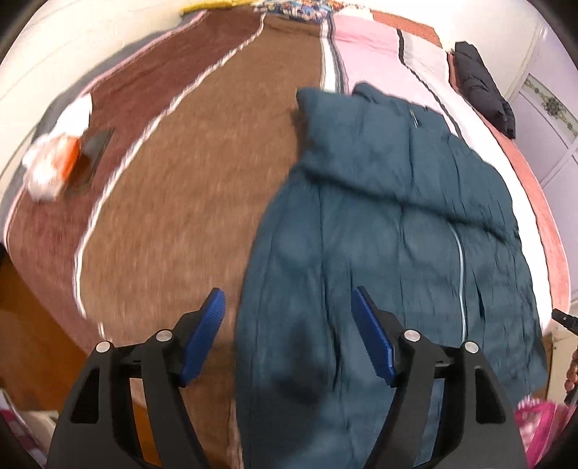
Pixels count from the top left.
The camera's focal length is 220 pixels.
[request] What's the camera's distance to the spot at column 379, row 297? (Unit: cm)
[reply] 19.0
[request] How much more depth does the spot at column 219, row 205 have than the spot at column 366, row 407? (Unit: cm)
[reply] 9.8
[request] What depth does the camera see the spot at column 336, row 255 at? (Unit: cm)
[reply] 20.6
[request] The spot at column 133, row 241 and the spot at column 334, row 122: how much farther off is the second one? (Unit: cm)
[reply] 4.2
